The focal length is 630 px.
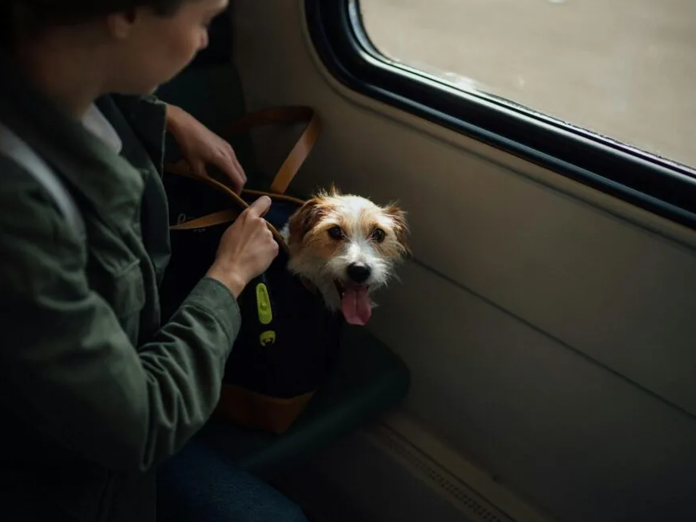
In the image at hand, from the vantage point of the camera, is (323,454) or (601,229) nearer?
(601,229)

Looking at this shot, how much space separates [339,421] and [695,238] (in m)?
0.69

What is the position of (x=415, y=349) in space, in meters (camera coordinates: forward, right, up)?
(1.45, 0.16, -0.20)

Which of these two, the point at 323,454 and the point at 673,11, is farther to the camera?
the point at 323,454

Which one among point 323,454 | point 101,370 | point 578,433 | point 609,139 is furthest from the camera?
point 323,454

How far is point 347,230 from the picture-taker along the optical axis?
105cm

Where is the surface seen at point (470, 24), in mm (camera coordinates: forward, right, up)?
(1365, 267, 517)

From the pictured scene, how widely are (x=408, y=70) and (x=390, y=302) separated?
1.70 ft

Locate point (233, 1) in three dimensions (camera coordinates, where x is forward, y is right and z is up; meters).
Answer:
(1.45, -0.26, 0.60)

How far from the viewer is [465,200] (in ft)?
3.94

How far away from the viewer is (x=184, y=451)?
103 centimetres

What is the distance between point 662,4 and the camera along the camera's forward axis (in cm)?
109

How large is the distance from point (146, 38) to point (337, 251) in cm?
50

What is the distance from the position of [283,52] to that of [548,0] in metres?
0.58

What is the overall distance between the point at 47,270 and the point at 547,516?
45.3 inches

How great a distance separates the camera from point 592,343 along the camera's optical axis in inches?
44.7

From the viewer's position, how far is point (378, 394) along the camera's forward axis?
1.29 metres

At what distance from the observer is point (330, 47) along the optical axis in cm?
134

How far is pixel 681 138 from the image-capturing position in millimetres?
1060

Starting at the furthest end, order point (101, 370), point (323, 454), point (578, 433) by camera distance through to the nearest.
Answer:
point (323, 454) > point (578, 433) > point (101, 370)

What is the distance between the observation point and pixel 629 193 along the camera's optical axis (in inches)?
38.4

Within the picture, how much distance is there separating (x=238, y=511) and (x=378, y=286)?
16.8 inches

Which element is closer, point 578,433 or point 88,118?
point 88,118
